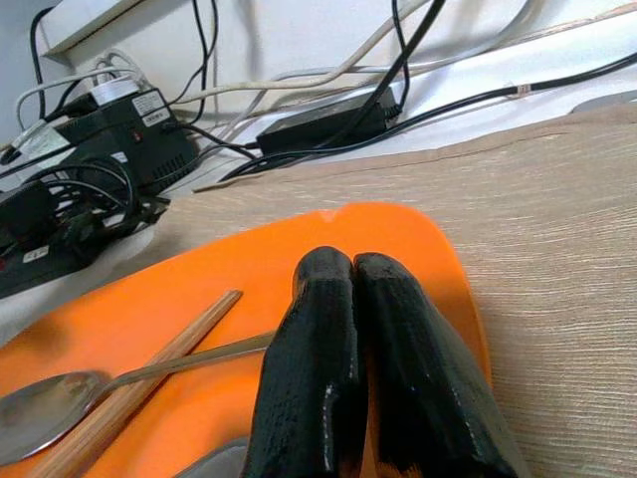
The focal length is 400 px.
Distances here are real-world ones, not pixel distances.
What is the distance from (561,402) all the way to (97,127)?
49.0 cm

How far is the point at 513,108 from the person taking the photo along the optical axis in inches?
11.83

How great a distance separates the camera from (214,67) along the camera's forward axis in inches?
18.45

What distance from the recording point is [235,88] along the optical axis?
43.1cm

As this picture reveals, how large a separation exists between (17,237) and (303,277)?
35.0 cm

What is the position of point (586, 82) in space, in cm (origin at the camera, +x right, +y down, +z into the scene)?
(19.6, -11.1, 29.1)

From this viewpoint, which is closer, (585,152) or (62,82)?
(585,152)

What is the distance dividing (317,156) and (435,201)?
18.1cm

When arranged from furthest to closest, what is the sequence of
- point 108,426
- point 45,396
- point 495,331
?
point 45,396 → point 108,426 → point 495,331

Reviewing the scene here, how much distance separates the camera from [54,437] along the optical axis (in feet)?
0.501

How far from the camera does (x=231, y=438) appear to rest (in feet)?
0.428

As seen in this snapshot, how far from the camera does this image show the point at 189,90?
19.64 inches

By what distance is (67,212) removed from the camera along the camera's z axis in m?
0.431

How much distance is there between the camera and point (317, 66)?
1.335 ft

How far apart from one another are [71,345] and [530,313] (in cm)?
22.3

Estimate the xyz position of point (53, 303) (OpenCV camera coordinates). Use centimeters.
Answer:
(-20.1, 5.3, 29.7)

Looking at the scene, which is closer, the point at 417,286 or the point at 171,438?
the point at 417,286

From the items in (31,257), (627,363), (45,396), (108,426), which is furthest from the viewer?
(31,257)

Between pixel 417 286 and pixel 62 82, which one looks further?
pixel 62 82

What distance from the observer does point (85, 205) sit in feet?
1.427

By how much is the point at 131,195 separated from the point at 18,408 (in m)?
0.221

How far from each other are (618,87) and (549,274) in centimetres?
21.4

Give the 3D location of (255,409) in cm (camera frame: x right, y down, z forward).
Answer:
(-1.0, 2.7, 6.1)
